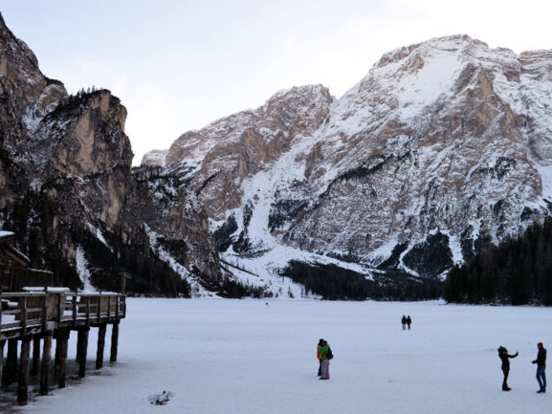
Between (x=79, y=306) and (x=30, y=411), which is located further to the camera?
(x=79, y=306)

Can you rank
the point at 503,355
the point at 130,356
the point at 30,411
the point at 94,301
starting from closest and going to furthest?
1. the point at 30,411
2. the point at 503,355
3. the point at 94,301
4. the point at 130,356

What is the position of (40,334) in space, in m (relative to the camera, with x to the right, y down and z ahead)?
(-9.91, 5.37, 24.87)

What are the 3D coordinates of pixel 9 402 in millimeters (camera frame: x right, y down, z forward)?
(-10140, 7433, 22502)

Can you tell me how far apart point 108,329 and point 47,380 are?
1151 inches

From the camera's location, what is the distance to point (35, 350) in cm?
2994

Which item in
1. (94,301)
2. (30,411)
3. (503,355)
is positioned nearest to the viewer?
(30,411)

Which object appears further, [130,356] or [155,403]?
[130,356]

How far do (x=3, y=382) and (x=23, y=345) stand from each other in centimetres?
658

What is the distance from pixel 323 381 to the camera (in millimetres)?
27102

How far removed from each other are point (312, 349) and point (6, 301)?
75.3 feet

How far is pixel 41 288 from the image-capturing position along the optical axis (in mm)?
33356

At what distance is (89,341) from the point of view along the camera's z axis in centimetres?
4267

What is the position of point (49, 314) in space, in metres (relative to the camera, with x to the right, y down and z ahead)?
(-9.35, 4.43, 24.33)

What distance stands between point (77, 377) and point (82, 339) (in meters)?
1.77

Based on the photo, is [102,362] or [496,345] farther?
[496,345]

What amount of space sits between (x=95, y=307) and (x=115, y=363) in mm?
4178

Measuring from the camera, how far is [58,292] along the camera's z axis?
2517cm

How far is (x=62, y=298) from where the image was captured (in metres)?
25.4

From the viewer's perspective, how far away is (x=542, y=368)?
78.5ft

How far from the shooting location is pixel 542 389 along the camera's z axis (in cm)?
2384

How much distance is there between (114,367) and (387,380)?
14.7 m

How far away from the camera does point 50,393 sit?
79.2 ft
